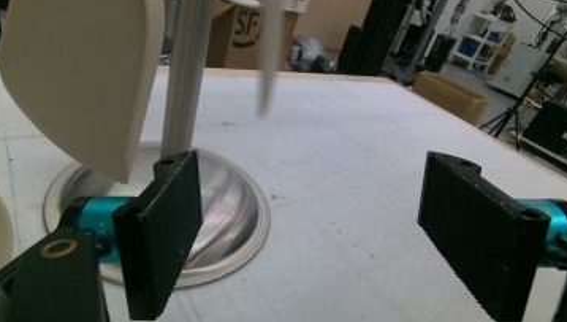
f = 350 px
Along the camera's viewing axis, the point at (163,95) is 382 millimetres out.
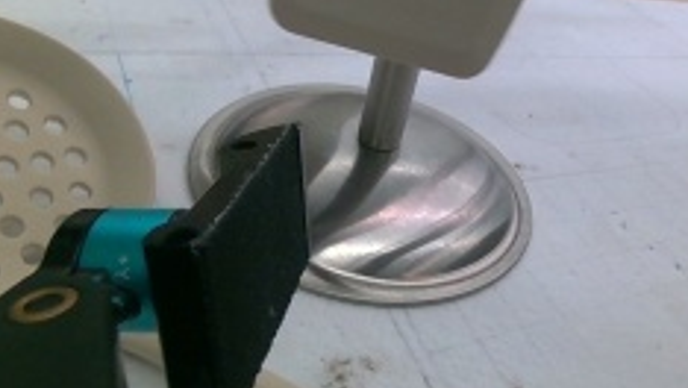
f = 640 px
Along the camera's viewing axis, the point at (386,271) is 241 millimetres out.
